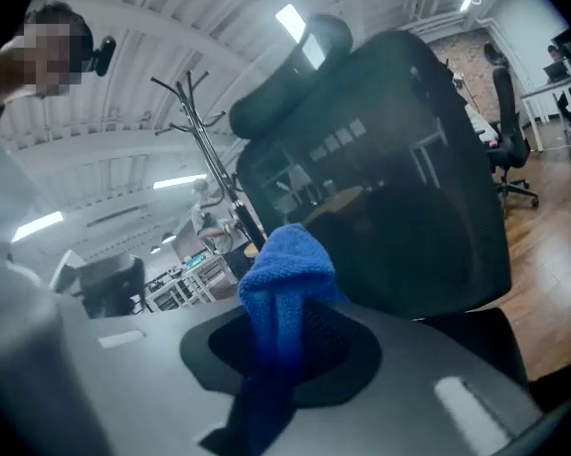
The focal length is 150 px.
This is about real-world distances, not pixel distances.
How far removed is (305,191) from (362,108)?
0.484ft

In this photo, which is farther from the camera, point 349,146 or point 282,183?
point 282,183

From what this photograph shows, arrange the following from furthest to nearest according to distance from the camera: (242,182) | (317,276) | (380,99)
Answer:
(242,182) → (380,99) → (317,276)

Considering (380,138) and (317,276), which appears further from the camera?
(380,138)

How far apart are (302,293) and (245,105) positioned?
0.382m

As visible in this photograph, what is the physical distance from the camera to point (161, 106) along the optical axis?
3.794ft

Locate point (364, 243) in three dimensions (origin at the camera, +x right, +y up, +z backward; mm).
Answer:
(110, -23, -195)

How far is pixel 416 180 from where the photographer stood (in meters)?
0.135

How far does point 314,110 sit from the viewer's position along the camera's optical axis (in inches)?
7.82

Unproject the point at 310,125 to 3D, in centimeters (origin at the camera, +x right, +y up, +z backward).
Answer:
(4.1, 16.5, -21.0)

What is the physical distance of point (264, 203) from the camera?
31.2 cm

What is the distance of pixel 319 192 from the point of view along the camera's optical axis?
22.6cm

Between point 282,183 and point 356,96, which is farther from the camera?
point 282,183

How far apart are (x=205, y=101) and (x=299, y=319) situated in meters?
2.443

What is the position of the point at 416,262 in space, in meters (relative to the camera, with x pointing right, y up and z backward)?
(0.166, -0.046, -0.155)

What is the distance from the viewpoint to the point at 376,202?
0.174m

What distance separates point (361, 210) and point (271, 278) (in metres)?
0.165

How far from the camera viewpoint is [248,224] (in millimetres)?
347

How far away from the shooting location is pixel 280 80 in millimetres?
211

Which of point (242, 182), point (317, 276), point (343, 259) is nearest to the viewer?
point (317, 276)

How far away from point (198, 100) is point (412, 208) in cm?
239.4

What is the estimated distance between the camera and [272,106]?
243 millimetres

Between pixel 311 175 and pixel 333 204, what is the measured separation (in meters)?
0.059
